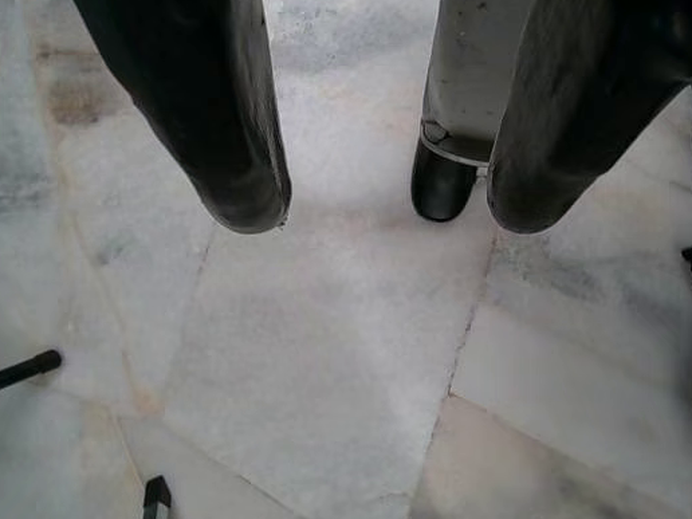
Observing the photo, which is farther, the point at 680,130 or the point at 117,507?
the point at 117,507

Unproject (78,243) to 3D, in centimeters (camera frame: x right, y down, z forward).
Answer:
(-31.9, -2.0, 65.9)

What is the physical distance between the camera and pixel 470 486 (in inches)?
23.27

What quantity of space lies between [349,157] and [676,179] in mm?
362

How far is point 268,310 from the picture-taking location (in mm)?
622

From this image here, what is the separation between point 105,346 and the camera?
65.1 cm

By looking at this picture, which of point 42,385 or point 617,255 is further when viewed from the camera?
point 42,385

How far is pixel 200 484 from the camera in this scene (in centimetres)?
63.0

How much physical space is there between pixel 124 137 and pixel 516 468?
0.596m

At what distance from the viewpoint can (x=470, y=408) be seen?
1.936ft

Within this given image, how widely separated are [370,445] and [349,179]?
30.3 centimetres

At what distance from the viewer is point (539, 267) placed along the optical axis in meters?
0.579

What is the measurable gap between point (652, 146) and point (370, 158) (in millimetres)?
311

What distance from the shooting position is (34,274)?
665mm

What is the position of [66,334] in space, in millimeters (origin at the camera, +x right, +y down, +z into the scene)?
(-333, 89, 658)

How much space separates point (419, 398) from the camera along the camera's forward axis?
0.597 metres

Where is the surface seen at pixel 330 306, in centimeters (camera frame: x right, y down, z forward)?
(-1.6, 5.3, 61.1)

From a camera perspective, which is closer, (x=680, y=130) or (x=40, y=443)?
(x=680, y=130)

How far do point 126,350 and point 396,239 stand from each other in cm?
34.4

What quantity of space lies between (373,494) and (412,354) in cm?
16.5

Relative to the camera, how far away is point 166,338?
25.22 inches
